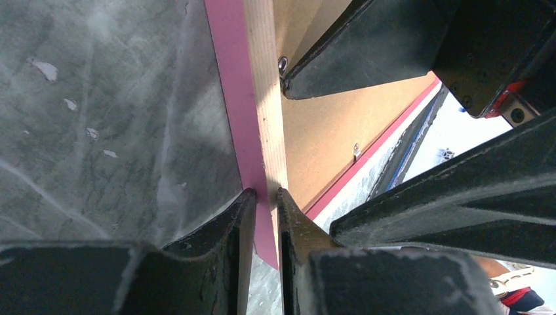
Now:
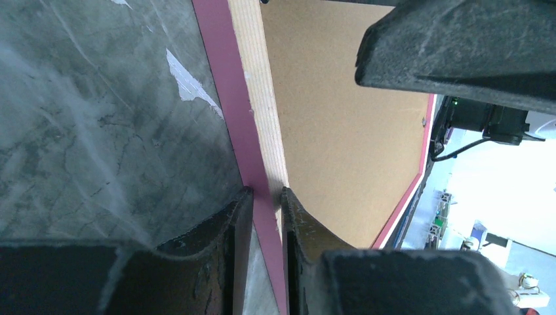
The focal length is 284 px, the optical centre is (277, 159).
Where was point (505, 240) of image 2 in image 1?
hidden
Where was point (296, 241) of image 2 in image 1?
on the gripper
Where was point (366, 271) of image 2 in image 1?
on the gripper
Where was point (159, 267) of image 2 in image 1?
on the gripper
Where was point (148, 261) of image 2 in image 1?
on the gripper
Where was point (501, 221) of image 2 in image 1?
hidden
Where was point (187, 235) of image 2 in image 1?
on the gripper
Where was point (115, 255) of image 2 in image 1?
on the gripper
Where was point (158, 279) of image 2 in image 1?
on the gripper
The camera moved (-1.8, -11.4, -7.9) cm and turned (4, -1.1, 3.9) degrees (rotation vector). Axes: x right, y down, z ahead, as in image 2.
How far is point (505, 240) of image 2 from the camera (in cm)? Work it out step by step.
In image 1: hidden, so can't triangulate
Depth ≈ 199.8 cm
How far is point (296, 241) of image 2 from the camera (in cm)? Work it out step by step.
In image 1: it moves with the camera, so can't triangulate
Depth ≈ 7.9 cm
